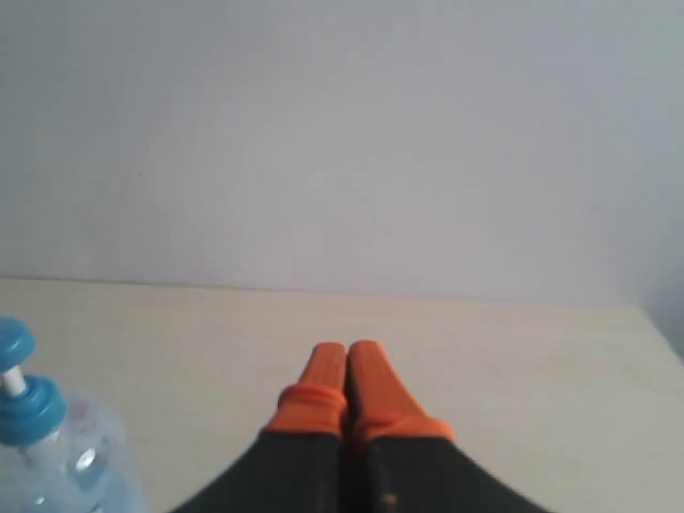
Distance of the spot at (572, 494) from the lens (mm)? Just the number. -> 475
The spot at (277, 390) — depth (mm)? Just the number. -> 557
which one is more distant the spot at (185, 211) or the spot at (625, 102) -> spot at (185, 211)
